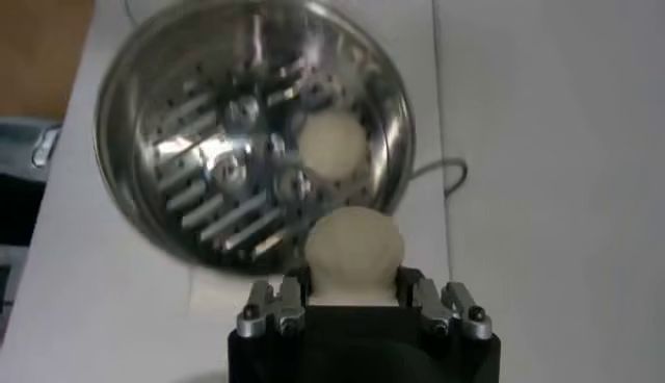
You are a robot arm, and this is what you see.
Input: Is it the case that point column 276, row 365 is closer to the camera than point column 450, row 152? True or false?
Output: True.
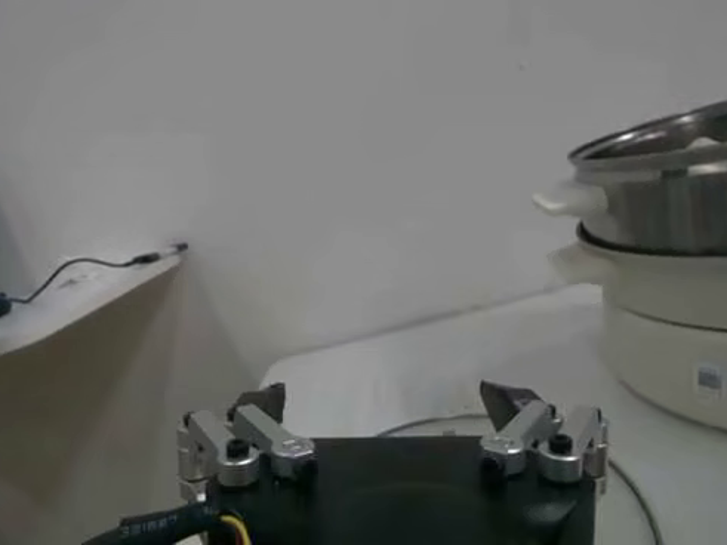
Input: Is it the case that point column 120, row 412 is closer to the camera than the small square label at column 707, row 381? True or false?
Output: False.
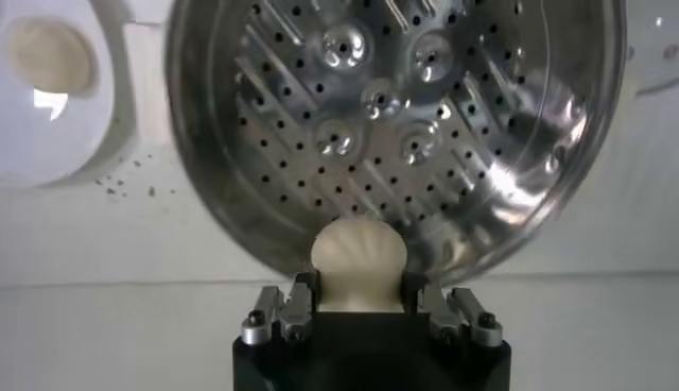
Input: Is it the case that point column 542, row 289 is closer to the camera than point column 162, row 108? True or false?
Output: False.
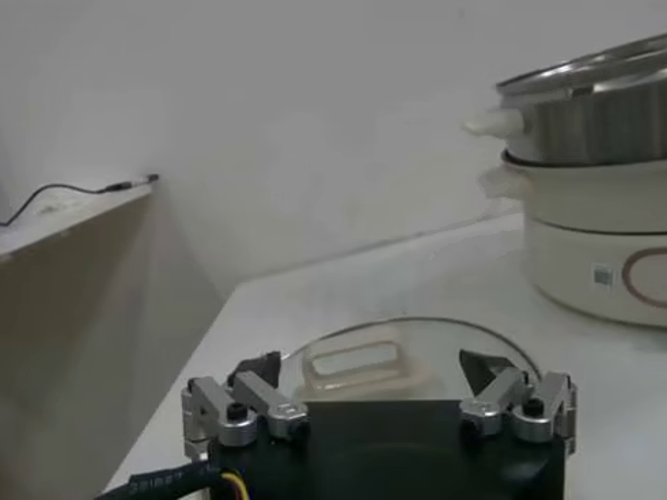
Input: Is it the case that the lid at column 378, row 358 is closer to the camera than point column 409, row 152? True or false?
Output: True.
